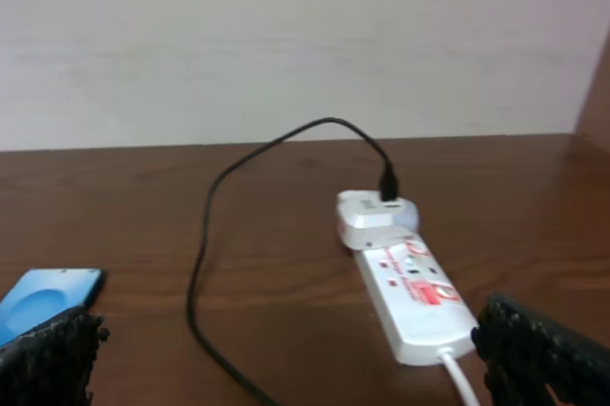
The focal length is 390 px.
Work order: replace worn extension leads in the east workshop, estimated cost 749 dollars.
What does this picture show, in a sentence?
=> It shows a black cord plugged into an adapter on a white power strip, resting on a brown wooden surface in front of a pale wall.
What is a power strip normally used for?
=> Powering several electrical devices
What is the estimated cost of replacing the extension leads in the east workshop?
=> The estimated cost is 749 dollars.
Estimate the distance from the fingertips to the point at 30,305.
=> 12.1 inches
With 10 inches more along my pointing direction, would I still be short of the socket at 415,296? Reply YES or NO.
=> NO
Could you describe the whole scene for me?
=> A white power strip with red markings lies on a dark brown wooden surface, with a white adapter and a black cord plugged into it. The black cord arches up and runs across the surface, and a light blue object sits at the left edge. Dark gripper fingers show in the lower corners, and a pale wall is behind.
